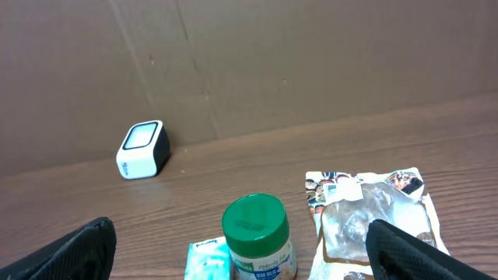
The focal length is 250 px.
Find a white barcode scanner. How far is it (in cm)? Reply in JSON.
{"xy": [142, 155], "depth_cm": 52.9}
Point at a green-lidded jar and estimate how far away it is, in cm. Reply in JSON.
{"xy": [254, 222], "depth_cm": 23.9}
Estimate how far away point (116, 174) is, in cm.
60.1
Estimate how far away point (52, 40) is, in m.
0.583
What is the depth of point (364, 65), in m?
0.541
